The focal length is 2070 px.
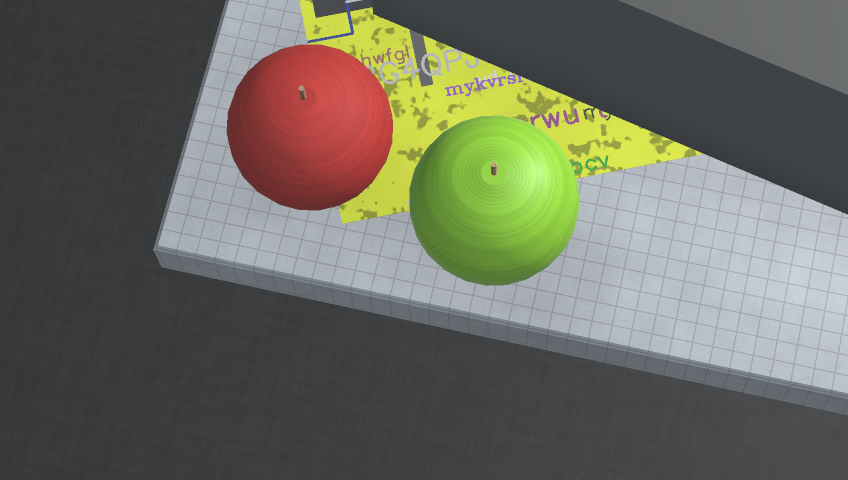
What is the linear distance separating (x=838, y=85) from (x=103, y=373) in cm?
106.2

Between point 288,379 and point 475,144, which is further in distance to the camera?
point 288,379

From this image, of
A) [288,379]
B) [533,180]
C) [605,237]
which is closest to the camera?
[533,180]

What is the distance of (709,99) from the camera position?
908 millimetres

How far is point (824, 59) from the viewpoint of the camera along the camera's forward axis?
3.201ft

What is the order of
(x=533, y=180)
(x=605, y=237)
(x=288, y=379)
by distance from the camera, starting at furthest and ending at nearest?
(x=288, y=379)
(x=605, y=237)
(x=533, y=180)

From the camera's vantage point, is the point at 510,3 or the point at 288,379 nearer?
the point at 510,3

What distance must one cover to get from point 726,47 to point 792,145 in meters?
0.078

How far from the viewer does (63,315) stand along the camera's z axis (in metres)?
1.810

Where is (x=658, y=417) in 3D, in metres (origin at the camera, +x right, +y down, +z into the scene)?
(0.200, 0.151, 1.763)

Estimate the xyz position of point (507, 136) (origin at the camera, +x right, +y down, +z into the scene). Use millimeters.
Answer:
(36, -45, 900)

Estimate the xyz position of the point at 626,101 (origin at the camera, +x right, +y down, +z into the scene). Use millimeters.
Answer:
(93, -64, 951)

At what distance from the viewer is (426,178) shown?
2.964 ft

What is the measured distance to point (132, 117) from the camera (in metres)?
1.870

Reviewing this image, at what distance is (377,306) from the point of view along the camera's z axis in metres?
0.963

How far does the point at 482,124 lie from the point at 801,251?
163mm

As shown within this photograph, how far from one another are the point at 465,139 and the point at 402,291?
8.7cm

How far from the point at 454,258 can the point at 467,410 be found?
2.884 feet

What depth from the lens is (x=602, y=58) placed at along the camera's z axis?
92.0 centimetres

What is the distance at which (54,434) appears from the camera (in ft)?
5.825

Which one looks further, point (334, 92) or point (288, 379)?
point (288, 379)

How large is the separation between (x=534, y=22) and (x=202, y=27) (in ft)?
3.330

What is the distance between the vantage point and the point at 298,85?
90.8 centimetres
